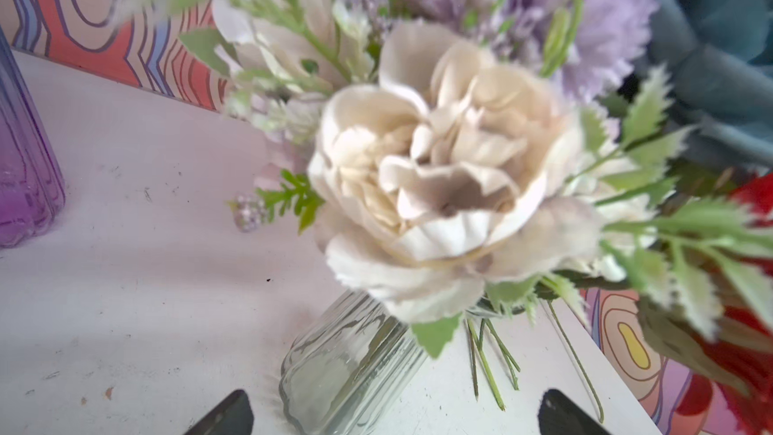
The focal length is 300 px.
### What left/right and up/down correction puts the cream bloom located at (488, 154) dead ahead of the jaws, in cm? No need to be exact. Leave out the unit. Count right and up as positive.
2, 8

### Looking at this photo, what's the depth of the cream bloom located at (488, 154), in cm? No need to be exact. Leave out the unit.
6

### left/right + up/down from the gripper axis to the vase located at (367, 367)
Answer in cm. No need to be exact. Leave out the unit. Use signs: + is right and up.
-2, -8

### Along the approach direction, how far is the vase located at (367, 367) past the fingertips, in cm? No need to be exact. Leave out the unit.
9

